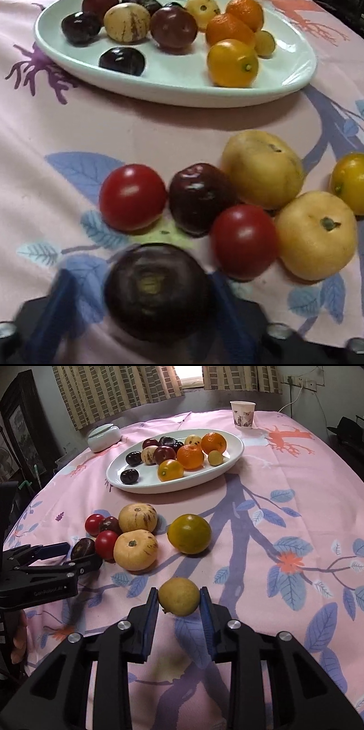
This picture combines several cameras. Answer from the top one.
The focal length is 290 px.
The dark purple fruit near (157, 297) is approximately 1.5 inches in width.
